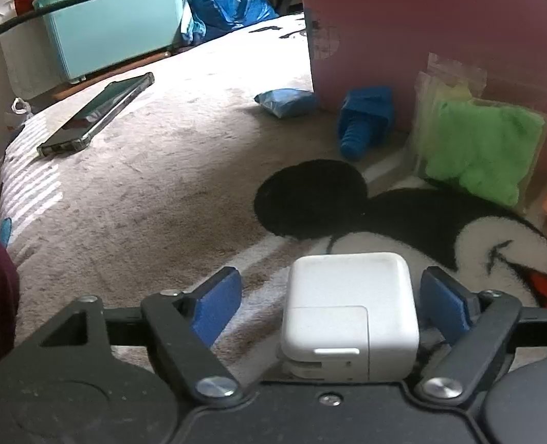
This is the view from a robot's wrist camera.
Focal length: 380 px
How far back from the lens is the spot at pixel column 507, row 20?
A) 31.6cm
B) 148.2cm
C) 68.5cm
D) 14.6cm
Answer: D)
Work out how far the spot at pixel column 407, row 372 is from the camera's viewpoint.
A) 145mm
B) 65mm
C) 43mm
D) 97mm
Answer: D)
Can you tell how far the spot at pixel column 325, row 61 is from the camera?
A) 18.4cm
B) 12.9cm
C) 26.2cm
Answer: C)
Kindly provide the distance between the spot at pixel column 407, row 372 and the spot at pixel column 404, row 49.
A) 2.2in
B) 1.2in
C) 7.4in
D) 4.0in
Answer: C)
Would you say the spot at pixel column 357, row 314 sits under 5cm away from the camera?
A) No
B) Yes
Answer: A)
